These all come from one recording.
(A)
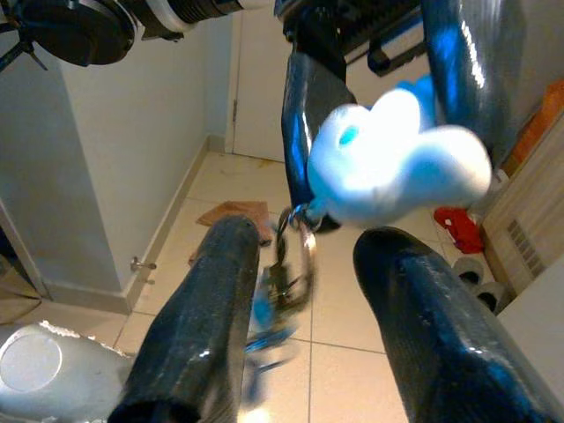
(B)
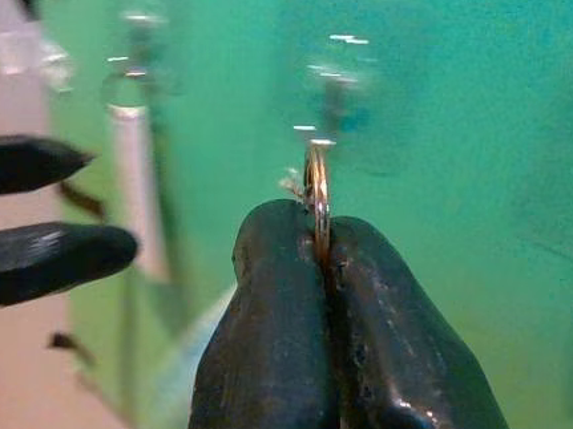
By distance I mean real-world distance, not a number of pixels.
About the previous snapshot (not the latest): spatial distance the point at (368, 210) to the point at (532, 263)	126.0 cm
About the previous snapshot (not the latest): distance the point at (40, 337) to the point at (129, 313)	75.3 cm
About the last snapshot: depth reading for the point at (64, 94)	28.0 cm
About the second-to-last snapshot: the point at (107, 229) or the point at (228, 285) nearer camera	The point at (228, 285)
